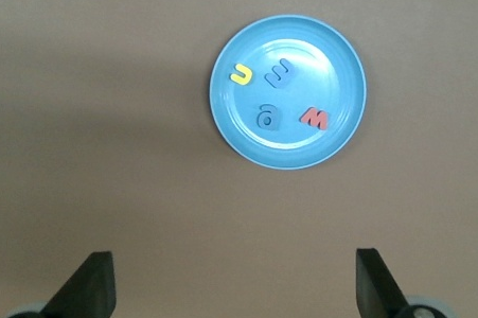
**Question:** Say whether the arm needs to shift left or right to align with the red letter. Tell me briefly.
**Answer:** Should be right.

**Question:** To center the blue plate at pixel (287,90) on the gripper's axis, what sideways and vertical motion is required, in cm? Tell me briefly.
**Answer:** Shift 4.6 cm right and 3.6 cm up.

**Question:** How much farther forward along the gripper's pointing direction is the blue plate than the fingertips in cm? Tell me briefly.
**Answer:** Approximately 37.7 cm.

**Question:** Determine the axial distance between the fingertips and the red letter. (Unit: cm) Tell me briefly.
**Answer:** 37.7 cm ahead.

